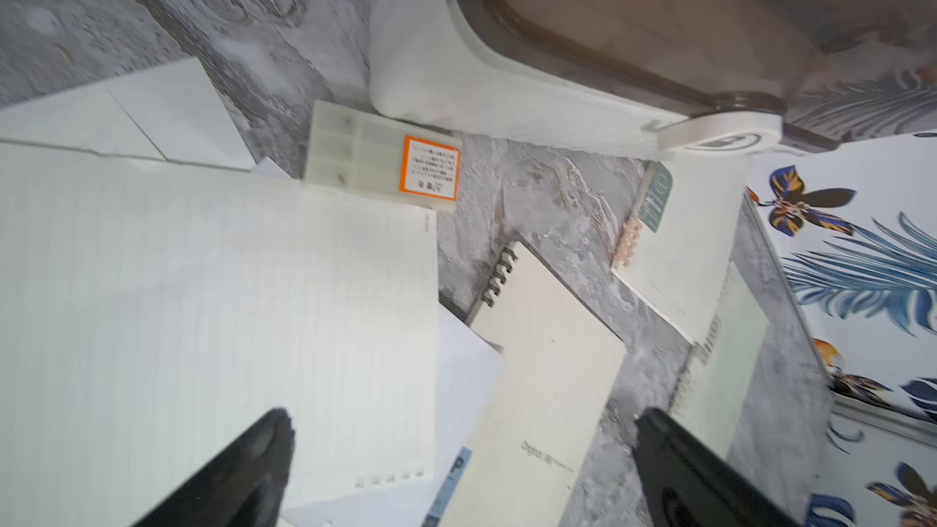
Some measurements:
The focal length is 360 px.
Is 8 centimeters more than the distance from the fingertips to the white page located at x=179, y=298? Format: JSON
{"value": false}

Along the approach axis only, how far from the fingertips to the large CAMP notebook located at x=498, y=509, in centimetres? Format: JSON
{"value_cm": 10.1}

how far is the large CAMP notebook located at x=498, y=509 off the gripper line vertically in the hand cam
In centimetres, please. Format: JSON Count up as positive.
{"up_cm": -23.4}

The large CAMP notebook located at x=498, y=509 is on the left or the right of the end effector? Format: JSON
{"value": "right"}

